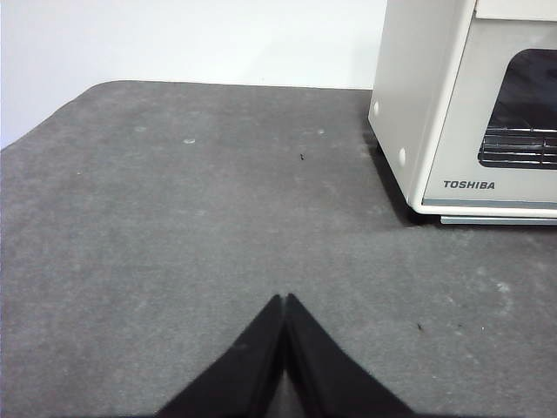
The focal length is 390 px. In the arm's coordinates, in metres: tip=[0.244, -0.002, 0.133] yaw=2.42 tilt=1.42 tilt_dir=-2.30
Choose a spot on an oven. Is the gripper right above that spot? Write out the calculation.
Oven: pixel (452, 113)
Going straight down, the gripper lands: below the image
Error right in the image ≈ 0.120 m
Error up in the image ≈ 0.189 m
Image right, in the arm's axes = (cos(yaw), sin(yaw)) = (cos(2.42), sin(2.42)) = (-0.751, 0.661)
Image up, in the arm's axes = (-sin(yaw), cos(yaw)) = (-0.661, -0.751)
Move = error right * image right + error up * image up = 0.120 * (-0.751, 0.661) + 0.189 * (-0.661, -0.751) = (-0.215, -0.063) m
Target = tip + move = (0.244, -0.002) + (-0.215, -0.063) = (0.029, -0.065) m
Distance to move = sqrt((-0.215)^2 + (-0.063)^2) = 0.224 m
Lined up (within 0.02 m)? 0.224 >= 0.02, so no
